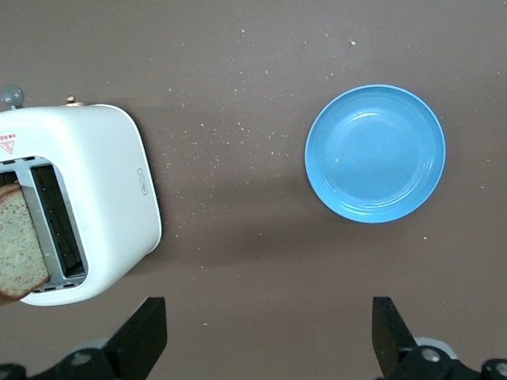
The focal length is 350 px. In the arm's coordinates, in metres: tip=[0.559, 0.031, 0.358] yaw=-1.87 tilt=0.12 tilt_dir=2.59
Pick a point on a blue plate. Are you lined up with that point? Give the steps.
Blue plate: pixel (375, 145)
Spot straight below the gripper: (293, 163)
Offset right in the image ≈ 0.120 m
Offset up in the image ≈ 0.025 m
Image right, in the arm's axes = (cos(yaw), sin(yaw)) = (cos(-1.87), sin(-1.87)) = (-0.295, -0.956)
Image up, in the arm's axes = (-sin(yaw), cos(yaw)) = (0.956, -0.295)
Move = offset right * image right + offset up * image up = 0.120 * (-0.295, -0.956) + 0.025 * (0.956, -0.295) = (-0.011, -0.122) m
Target = tip + move = (0.559, 0.031) + (-0.011, -0.122) = (0.548, -0.091) m
Distance to move = sqrt((-0.011)^2 + (-0.122)^2) = 0.122 m
Lined up (within 0.02 m)? 0.122 >= 0.02, so no
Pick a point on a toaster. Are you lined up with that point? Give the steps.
Toaster: pixel (75, 156)
Spot straight below the gripper: (293, 163)
Offset right in the image ≈ -0.224 m
Offset up in the image ≈ 0.040 m
Image right, in the arm's axes = (cos(yaw), sin(yaw)) = (cos(-1.87), sin(-1.87)) = (-0.295, -0.956)
Image up, in the arm's axes = (-sin(yaw), cos(yaw)) = (0.956, -0.295)
Move = offset right * image right + offset up * image up = -0.224 * (-0.295, -0.956) + 0.040 * (0.956, -0.295) = (0.104, 0.202) m
Target = tip + move = (0.559, 0.031) + (0.104, 0.202) = (0.663, 0.233) m
Distance to move = sqrt(0.104^2 + 0.202^2) = 0.227 m
Lined up (within 0.02 m)? 0.227 >= 0.02, so no
